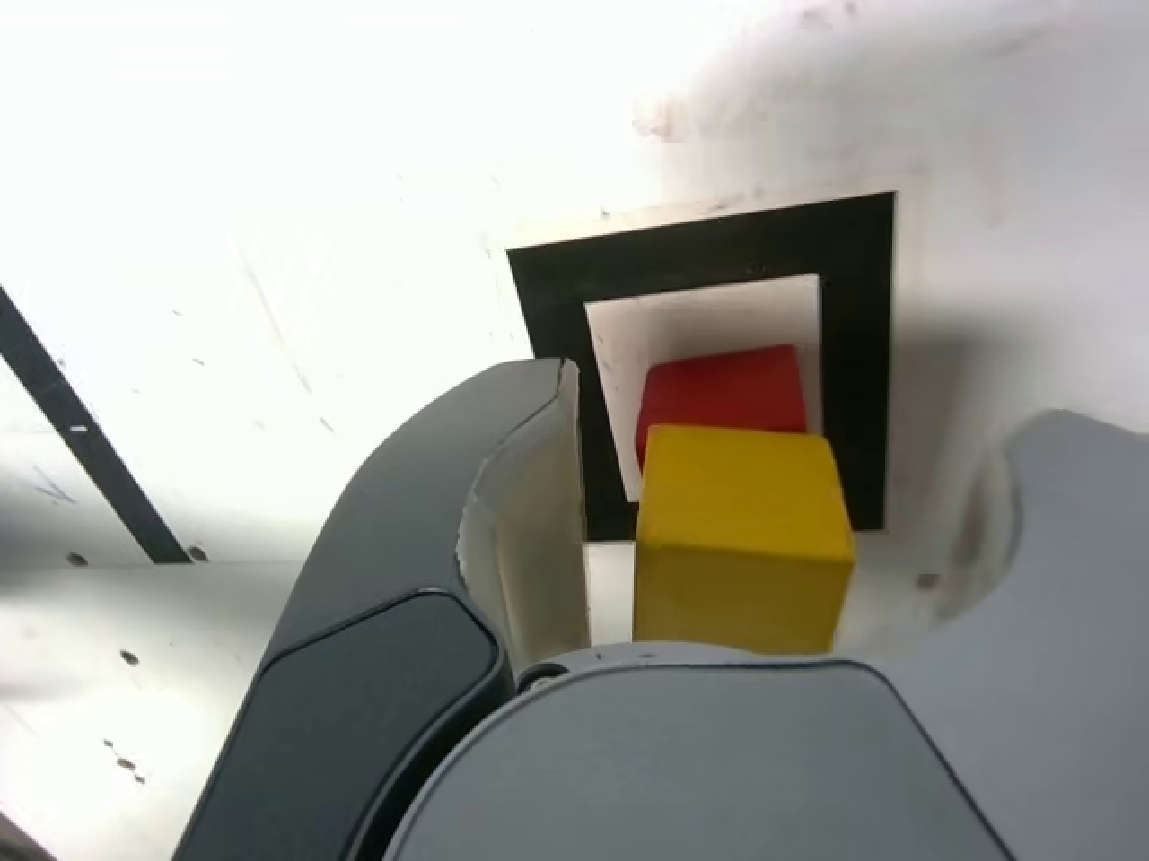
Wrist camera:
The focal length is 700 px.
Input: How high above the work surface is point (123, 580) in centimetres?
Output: 0.0 cm
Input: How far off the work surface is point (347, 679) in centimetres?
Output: 14.0 cm
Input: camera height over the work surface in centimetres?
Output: 17.7 cm
